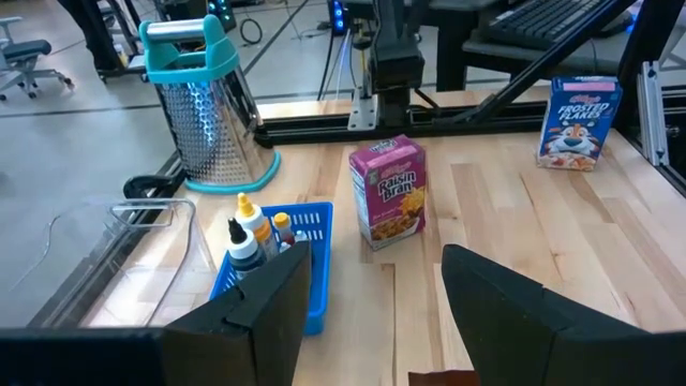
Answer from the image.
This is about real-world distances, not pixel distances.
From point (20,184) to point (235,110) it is 2593 mm.
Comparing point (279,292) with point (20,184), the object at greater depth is point (20,184).
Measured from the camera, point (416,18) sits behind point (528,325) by 452 mm.
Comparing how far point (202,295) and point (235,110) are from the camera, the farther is point (235,110).
